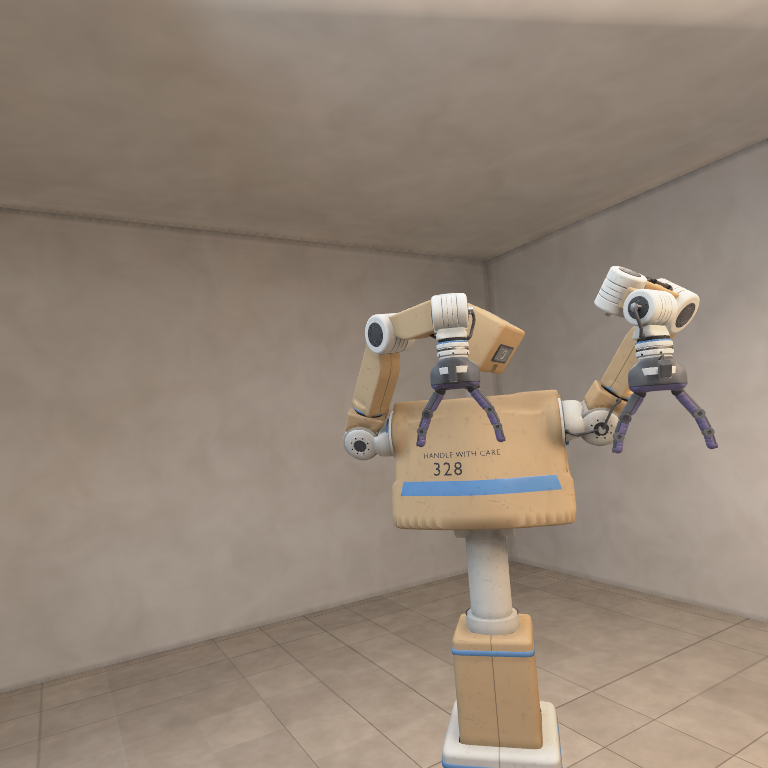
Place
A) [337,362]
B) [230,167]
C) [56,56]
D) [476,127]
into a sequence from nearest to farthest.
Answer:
[56,56], [476,127], [230,167], [337,362]

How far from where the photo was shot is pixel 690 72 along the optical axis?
8.945 ft

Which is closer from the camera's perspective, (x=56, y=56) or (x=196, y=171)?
(x=56, y=56)

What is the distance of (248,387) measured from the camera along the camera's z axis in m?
4.360

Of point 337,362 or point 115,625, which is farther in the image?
point 337,362

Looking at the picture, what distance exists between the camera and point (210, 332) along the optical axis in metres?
4.252

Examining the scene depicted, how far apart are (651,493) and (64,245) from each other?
181.02 inches

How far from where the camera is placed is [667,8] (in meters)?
2.271

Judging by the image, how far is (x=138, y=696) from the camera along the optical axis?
3.205 meters

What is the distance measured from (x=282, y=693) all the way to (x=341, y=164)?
10.165 ft

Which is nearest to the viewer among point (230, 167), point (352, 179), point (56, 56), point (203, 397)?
point (56, 56)

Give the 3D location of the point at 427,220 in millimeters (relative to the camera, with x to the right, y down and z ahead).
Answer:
(349, -1312, 4470)

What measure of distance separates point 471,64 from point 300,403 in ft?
9.224

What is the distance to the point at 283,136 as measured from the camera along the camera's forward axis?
3032 millimetres

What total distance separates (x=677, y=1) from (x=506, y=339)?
76.07 inches

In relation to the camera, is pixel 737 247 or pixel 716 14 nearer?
pixel 716 14

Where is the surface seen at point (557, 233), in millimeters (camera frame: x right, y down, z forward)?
(1540, -1336, 4944)

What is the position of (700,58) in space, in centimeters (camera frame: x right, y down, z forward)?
(148.9, -153.1, 262.1)

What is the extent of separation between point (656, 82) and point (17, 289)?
12.986 ft

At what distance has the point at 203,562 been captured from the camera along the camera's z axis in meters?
4.060

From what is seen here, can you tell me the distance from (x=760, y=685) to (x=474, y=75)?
3317mm

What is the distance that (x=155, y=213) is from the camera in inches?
154.60

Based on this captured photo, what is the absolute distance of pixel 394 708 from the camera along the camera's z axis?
9.356 ft
